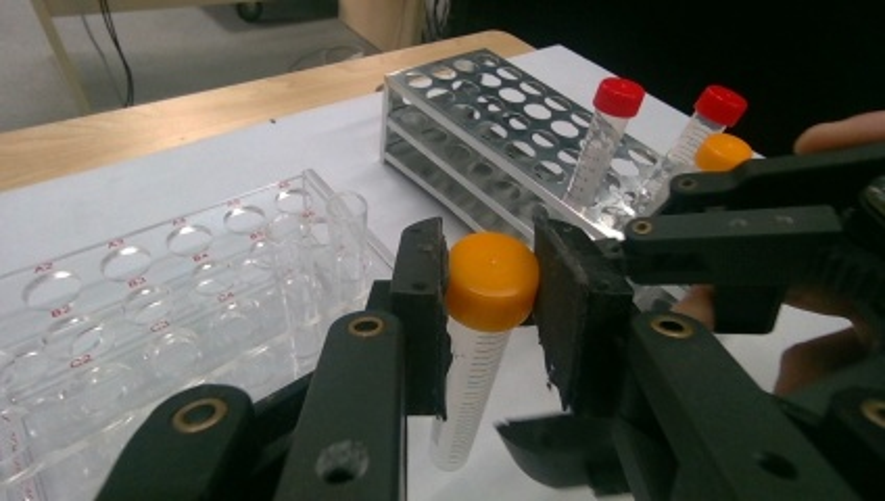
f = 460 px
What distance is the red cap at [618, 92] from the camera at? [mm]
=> Roughly 203 mm.
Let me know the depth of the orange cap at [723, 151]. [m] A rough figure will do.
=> Roughly 0.20 m.
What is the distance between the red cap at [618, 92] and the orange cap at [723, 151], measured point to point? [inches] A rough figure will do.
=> Roughly 2 in.
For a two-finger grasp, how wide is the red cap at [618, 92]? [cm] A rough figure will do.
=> Roughly 2 cm.
